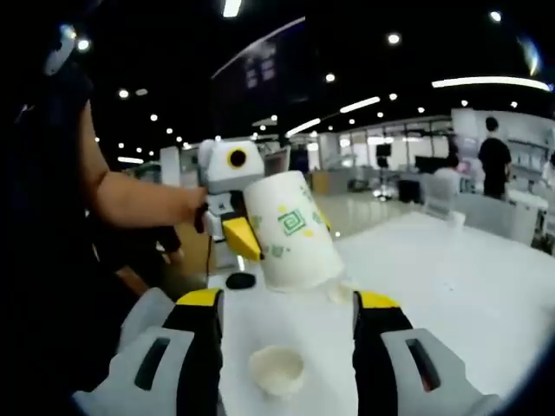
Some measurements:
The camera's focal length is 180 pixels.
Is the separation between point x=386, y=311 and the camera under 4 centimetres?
No.
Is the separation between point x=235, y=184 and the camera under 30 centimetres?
Yes.
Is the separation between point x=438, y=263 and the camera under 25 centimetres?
No.
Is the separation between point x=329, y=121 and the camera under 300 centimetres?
No.
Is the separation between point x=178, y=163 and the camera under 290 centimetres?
No.
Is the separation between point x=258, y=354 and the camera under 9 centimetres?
No.
